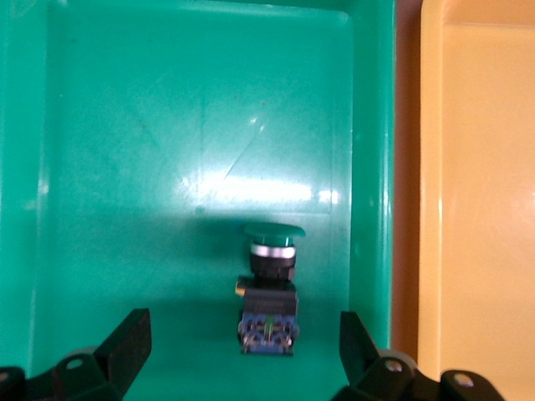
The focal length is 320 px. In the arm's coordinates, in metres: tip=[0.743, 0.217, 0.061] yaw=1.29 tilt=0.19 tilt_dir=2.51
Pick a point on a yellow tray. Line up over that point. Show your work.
Yellow tray: pixel (476, 323)
Going straight down, the gripper lands at: (247, 303)
Offset right in the image ≈ 0.167 m
Offset up in the image ≈ -0.026 m
Image right, in the arm's axes = (cos(yaw), sin(yaw)) = (cos(1.29), sin(1.29)) = (0.277, 0.961)
Image up, in the arm's axes = (-sin(yaw), cos(yaw)) = (-0.961, 0.277)
Move = offset right * image right + offset up * image up = 0.167 * (0.277, 0.961) + (-0.026) * (-0.961, 0.277) = (0.071, 0.153) m
New position = tip + move = (0.743, 0.217) + (0.071, 0.153) = (0.814, 0.370) m
Length of the move = sqrt(0.071^2 + 0.153^2) = 0.169 m
Already lined up (within 0.02 m)? 0.169 >= 0.02, so no
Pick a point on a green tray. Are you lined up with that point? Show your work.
Green tray: pixel (165, 124)
Going straight down, the gripper lands at: (247, 303)
Offset right in the image ≈ -0.056 m
Offset up in the image ≈ 0.117 m
Image right, in the arm's axes = (cos(yaw), sin(yaw)) = (cos(1.29), sin(1.29)) = (0.277, 0.961)
Image up, in the arm's axes = (-sin(yaw), cos(yaw)) = (-0.961, 0.277)
Move = offset right * image right + offset up * image up = -0.056 * (0.277, 0.961) + 0.117 * (-0.961, 0.277) = (-0.128, -0.021) m
New position = tip + move = (0.743, 0.217) + (-0.128, -0.021) = (0.615, 0.196) m
Length of the move = sqrt((-0.128)^2 + (-0.021)^2) = 0.130 m
Lined up (within 0.02 m)? 0.130 >= 0.02, so no
